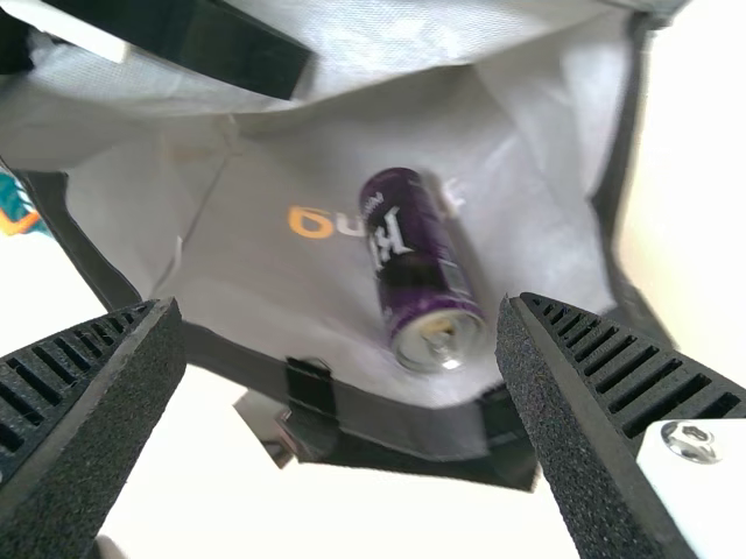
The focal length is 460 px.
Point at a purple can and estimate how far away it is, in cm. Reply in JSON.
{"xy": [434, 319], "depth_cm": 25.4}
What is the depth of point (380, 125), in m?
0.469
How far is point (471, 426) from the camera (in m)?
0.249
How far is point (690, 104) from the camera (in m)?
0.375
